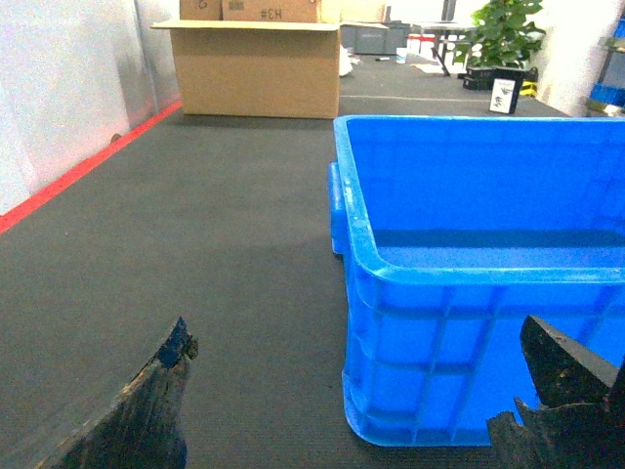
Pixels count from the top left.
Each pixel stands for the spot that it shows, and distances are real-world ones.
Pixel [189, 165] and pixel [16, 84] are 0.304 meters apart.
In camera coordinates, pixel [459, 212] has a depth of 0.543 meters.
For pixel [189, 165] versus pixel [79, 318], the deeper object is pixel [189, 165].
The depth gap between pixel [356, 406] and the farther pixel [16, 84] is 0.365 meters.
